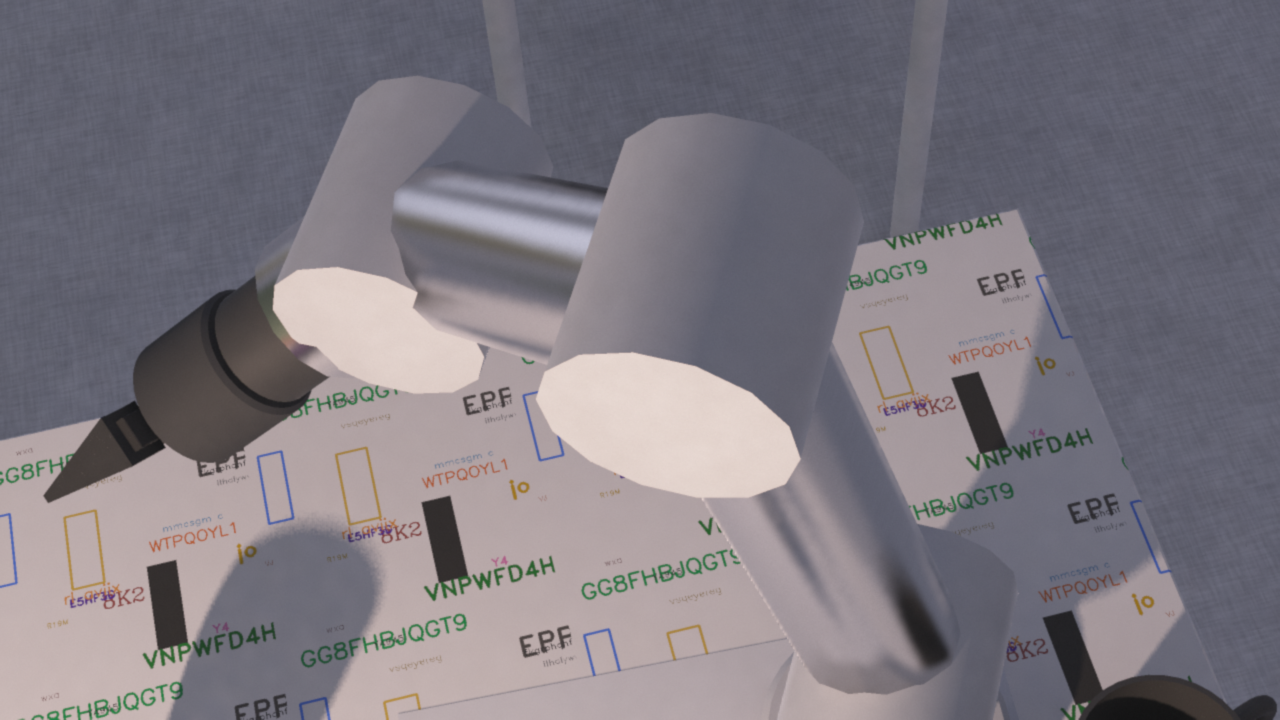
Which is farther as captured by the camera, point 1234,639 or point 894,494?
point 1234,639

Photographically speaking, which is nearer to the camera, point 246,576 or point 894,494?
point 894,494

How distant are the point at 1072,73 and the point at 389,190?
4.782 feet

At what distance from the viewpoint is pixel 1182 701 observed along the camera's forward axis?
105.5 centimetres

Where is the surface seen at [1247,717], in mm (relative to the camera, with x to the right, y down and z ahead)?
(302, 178, 1044)

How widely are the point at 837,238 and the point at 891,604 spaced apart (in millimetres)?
207

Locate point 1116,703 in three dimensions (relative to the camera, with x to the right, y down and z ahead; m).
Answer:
(0.240, 0.173, 1.060)

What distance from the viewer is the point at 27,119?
227.1cm

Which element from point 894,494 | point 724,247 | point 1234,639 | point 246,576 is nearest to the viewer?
point 724,247

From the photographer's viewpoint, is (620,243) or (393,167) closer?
(620,243)

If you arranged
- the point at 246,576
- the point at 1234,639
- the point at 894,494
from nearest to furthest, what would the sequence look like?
the point at 894,494, the point at 246,576, the point at 1234,639

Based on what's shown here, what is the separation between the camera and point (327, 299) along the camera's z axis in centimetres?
93.5

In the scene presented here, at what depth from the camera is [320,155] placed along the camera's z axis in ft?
7.318

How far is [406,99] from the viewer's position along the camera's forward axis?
3.136 ft

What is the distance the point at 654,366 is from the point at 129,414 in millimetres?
390

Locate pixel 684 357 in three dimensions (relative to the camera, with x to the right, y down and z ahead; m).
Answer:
(0.016, -0.001, 0.733)

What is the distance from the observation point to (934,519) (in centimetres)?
120.6

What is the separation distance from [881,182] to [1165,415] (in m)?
0.383

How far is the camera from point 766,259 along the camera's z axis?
761 millimetres

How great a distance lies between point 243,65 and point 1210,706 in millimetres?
1529

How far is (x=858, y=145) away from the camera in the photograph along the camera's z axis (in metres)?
2.210

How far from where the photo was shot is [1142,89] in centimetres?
223.4

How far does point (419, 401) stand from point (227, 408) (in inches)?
9.99
